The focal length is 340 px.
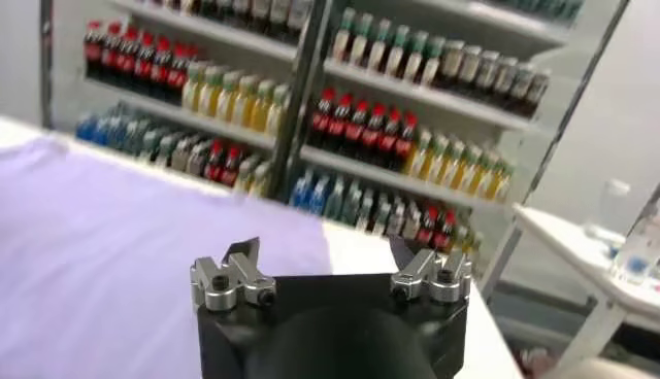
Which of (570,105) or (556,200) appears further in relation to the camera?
(556,200)

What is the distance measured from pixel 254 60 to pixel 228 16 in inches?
7.14

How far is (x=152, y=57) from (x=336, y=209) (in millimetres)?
917

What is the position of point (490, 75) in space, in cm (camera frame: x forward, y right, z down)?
(124.0, 57.9, -42.5)

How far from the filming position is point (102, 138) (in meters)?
1.234

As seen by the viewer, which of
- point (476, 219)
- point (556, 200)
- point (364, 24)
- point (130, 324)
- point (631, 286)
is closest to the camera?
point (130, 324)

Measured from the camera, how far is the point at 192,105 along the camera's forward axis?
128.5 cm

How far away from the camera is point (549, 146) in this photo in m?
1.318

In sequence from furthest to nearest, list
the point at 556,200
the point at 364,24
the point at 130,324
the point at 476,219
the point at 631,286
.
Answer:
the point at 556,200
the point at 476,219
the point at 364,24
the point at 631,286
the point at 130,324

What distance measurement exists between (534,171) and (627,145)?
80.2 cm

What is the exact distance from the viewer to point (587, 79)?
1243 millimetres

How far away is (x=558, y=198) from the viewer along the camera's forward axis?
6.151 feet

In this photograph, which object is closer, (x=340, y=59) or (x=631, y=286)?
(x=631, y=286)

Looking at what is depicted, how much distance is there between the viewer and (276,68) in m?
1.384

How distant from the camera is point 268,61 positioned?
1376 mm

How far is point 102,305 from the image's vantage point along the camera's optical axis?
0.961 feet

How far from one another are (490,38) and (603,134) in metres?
0.994

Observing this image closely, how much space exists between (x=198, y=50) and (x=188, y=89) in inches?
7.40

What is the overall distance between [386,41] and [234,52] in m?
0.605

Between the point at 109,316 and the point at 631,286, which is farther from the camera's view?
the point at 631,286

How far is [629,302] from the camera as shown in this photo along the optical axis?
2.454 feet

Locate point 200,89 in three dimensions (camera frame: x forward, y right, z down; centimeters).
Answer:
(125.9, -49.7, -38.1)

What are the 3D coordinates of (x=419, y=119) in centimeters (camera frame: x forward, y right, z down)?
(138.4, 35.2, -29.1)
